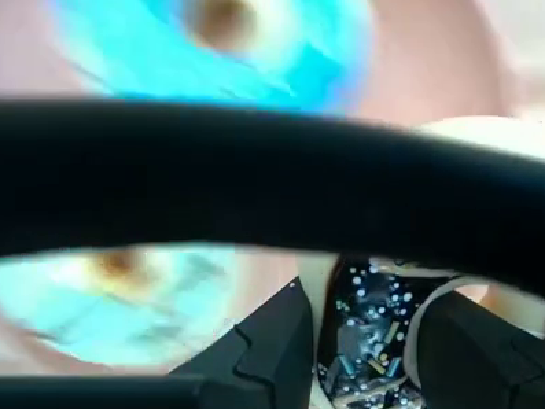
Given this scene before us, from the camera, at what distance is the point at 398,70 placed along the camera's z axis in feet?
0.516

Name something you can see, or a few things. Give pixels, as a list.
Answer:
- ring (356,338)

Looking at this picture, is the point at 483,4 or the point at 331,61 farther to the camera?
the point at 483,4

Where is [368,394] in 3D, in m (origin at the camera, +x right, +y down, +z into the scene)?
(0.022, 0.044, 0.098)

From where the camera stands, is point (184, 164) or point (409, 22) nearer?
point (184, 164)

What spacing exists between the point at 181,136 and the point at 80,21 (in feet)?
0.168

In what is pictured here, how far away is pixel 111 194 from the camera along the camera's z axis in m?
0.108

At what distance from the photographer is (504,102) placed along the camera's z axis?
0.161m

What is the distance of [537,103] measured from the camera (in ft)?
0.526

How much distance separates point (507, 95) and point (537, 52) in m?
0.018

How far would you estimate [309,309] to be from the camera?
3.39 inches

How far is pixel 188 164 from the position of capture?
0.104m

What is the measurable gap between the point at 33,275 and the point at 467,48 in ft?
0.549

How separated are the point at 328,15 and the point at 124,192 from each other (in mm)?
72

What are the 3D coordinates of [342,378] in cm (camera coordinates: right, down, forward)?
(1.6, 3.9, 9.7)

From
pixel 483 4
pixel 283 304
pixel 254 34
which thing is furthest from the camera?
pixel 483 4

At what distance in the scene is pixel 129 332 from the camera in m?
0.156

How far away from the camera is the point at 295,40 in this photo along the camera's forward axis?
0.125m
